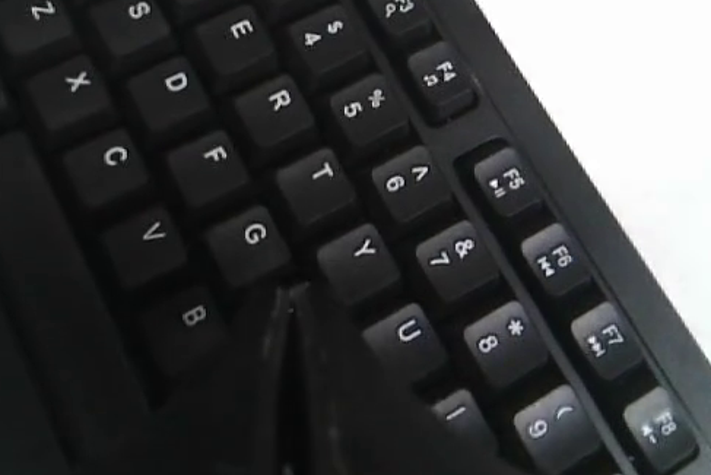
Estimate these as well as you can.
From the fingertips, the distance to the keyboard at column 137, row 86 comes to 7.2 cm.
